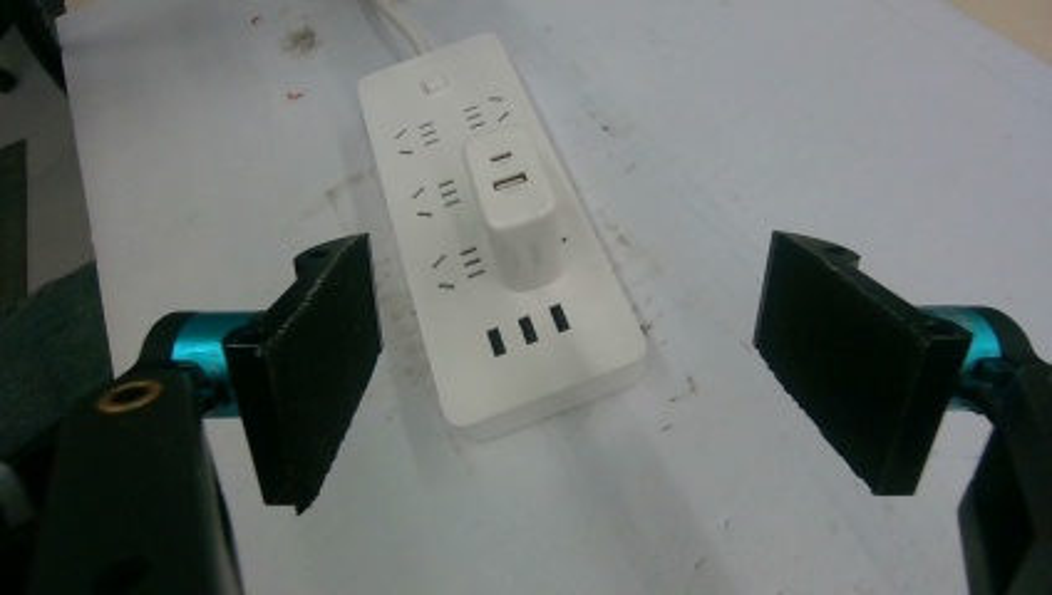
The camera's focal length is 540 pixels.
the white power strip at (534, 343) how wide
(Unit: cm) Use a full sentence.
Edge to edge, the white power strip at (534, 343) spans 8.5 centimetres.
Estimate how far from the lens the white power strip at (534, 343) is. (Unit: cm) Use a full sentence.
From where the picture was taken, the white power strip at (534, 343) is about 22.1 centimetres away.
